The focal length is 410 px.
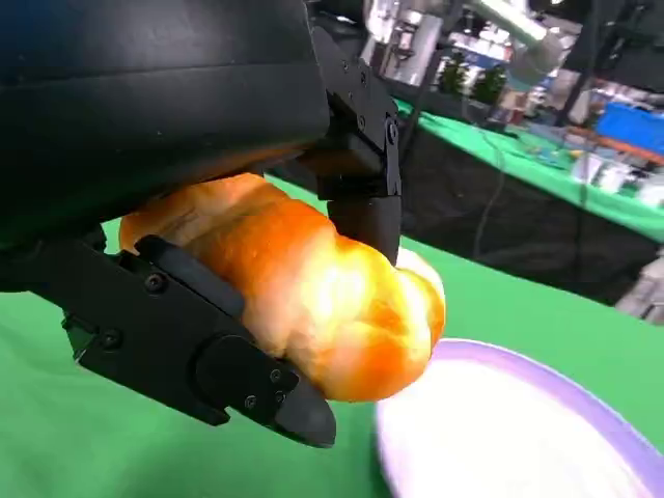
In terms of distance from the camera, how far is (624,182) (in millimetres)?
918

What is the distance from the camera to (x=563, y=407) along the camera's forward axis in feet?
0.98

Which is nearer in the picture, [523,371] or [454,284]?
[523,371]

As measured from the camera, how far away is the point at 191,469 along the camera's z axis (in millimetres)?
199

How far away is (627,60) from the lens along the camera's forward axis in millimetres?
2133

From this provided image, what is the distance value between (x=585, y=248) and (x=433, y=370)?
32.18 inches

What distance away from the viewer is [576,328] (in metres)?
0.45

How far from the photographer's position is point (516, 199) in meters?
0.93

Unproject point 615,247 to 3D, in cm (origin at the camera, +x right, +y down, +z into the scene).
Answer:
(63.2, -0.7, 91.9)

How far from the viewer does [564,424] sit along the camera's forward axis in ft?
0.95

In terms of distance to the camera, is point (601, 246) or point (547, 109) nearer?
point (601, 246)

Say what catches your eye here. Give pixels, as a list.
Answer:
- roll (312, 292)

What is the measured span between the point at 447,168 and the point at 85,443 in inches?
34.30

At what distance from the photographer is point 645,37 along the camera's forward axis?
6.659 feet

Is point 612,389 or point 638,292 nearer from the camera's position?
point 612,389

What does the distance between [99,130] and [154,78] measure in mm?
11

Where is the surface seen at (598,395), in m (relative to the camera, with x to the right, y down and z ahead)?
(0.224, 0.125, 0.347)

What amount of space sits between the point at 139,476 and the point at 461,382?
215mm
